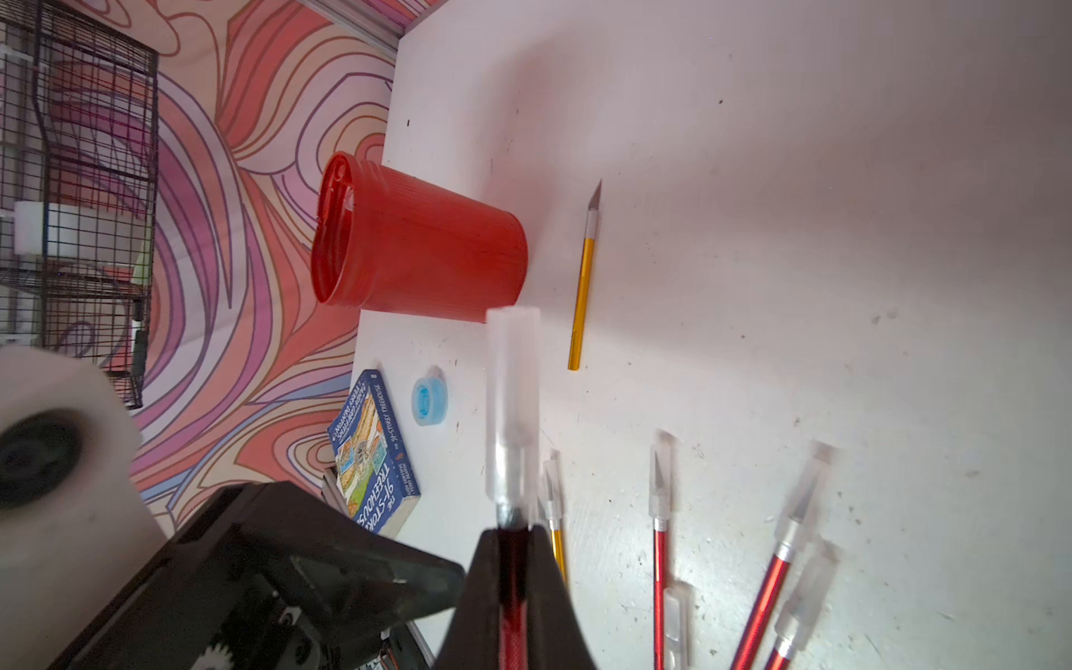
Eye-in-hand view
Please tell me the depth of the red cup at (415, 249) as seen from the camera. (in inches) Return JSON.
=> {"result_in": 10.5}
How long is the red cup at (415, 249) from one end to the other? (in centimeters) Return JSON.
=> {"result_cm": 17.7}
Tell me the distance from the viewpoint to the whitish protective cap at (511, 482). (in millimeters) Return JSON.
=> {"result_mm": 98}
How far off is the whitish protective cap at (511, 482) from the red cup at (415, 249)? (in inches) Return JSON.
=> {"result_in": 8.1}
